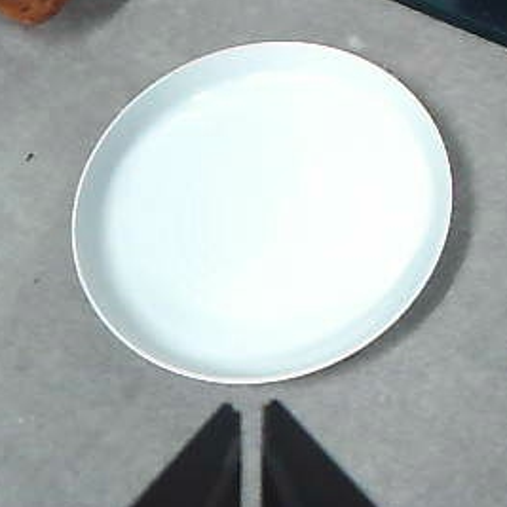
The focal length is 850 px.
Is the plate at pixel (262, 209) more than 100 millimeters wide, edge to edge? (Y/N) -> Y
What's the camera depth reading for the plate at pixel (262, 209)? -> 422 millimeters
